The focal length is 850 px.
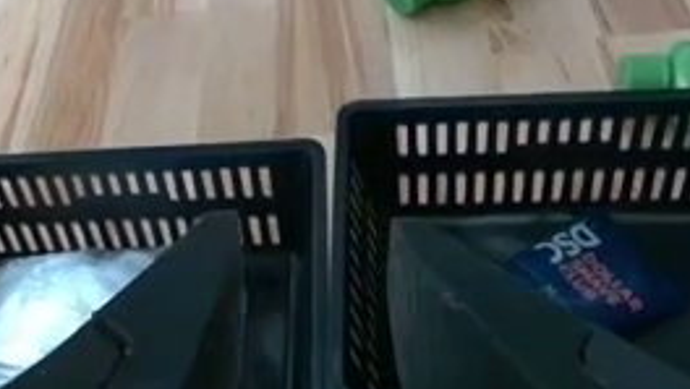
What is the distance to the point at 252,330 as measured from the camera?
306 mm

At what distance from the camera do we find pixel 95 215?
309mm

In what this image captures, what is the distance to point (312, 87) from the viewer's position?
1.248 feet

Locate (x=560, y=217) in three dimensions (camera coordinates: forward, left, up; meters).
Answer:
(0.327, -0.078, -0.008)

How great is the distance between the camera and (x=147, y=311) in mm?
76

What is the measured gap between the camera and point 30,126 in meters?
0.378

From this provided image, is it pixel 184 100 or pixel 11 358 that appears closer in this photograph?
pixel 11 358

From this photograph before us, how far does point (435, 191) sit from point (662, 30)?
142mm

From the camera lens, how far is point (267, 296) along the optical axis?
0.314m

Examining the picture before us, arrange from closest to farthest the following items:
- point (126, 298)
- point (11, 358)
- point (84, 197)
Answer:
1. point (126, 298)
2. point (11, 358)
3. point (84, 197)

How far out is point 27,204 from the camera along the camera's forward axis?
1.002ft

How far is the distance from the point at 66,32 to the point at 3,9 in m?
0.047

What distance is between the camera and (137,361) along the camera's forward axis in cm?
6.7

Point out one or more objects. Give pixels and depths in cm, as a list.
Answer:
- dark blue packet (591, 272): 29.9 cm

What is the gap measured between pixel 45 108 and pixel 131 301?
33.3 cm

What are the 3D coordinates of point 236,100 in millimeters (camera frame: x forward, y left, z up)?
(379, 50, 43)

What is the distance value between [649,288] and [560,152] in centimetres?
5.4
